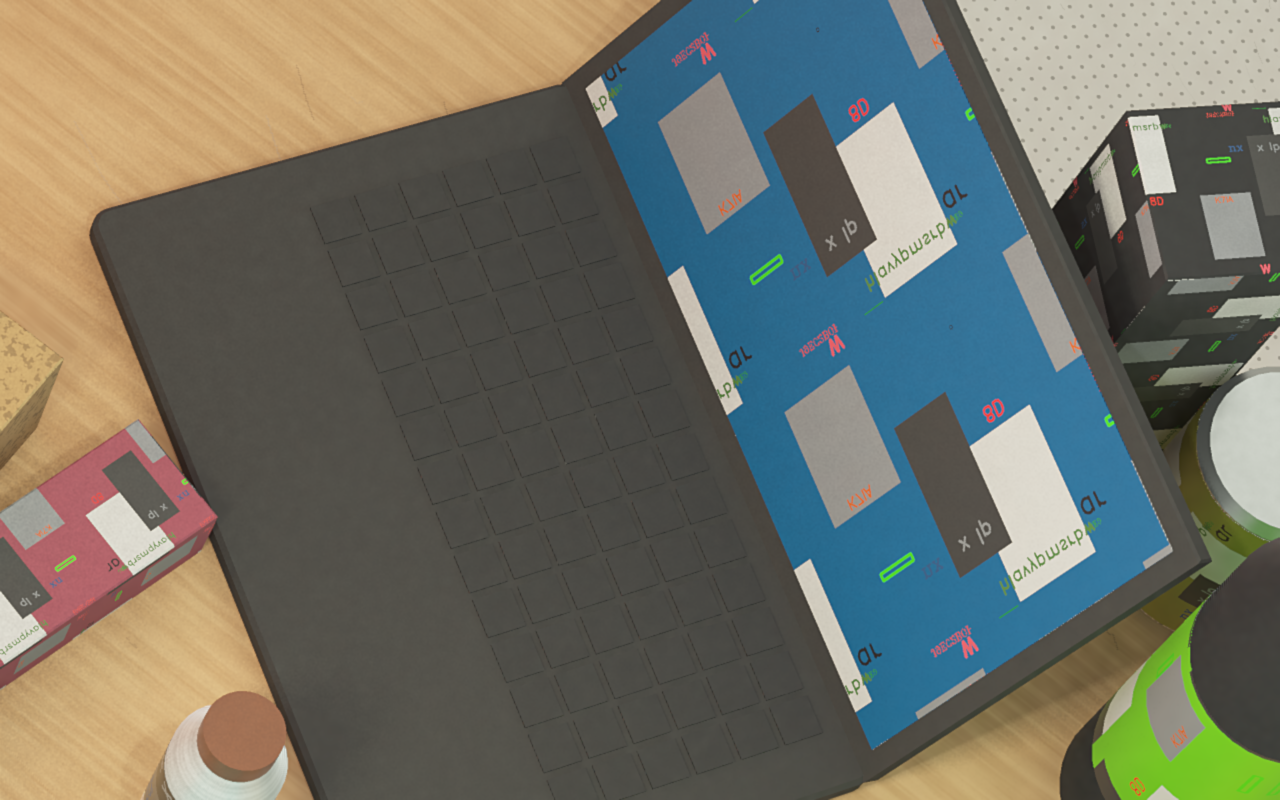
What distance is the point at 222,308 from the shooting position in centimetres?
209.2

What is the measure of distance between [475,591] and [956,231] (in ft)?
0.756

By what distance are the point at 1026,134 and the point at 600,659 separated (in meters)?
1.266

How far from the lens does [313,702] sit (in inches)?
80.26

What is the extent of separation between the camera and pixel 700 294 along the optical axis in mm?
2124

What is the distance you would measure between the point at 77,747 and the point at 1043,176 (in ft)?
4.476

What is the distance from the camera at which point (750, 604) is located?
6.885 ft

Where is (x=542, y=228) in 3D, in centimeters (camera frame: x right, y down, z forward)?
(-3.8, -6.8, 213.9)

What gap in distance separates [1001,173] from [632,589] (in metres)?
0.221

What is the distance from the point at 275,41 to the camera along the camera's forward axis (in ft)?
7.075

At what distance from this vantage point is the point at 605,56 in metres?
2.151

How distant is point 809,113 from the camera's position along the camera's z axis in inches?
81.76

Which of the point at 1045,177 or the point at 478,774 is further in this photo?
the point at 1045,177

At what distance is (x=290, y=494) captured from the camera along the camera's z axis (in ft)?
6.789

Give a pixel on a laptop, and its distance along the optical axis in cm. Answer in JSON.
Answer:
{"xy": [655, 418], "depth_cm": 211.9}

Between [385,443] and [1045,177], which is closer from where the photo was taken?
[385,443]

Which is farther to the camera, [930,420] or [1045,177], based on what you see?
[1045,177]

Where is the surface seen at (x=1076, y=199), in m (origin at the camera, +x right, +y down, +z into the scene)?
(0.166, -0.076, 2.061)
